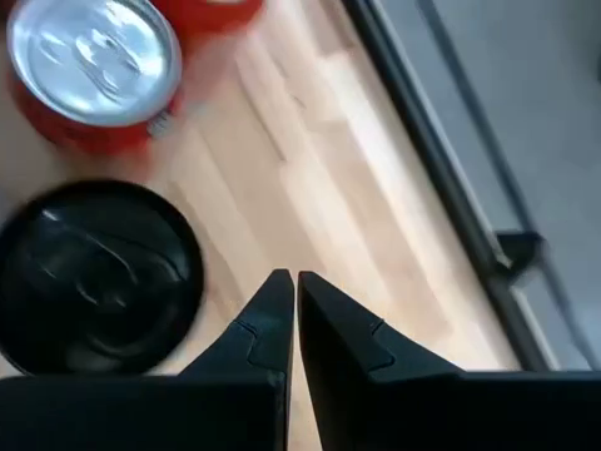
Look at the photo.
1. So is the surface at x=147, y=28 further from the camera than 9.9 centimeters, would you say? Format: JSON
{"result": true}
2. How far away from the viewer does the surface at x=227, y=232 sit (centimeters)? Format: JSON
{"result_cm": 31.8}
3. The surface at x=358, y=279 — depth (centimeters)? Format: JSON
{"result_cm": 36.3}
4. How far is the surface at x=371, y=282 from me, looking through this camera (centimeters)? Format: JSON
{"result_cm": 36.8}
5. Which of the surface at x=21, y=430 and the surface at x=233, y=49 is at the front, depth-wise? Format: JSON
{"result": "surface at x=21, y=430"}
6. Where along the depth axis is the surface at x=118, y=298, counting from the camera (centimeters)? Format: JSON
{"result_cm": 9.9}
7. Can you measure the surface at x=227, y=232 to the surface at x=233, y=49 (centimeters)? Format: JSON
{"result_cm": 15.4}
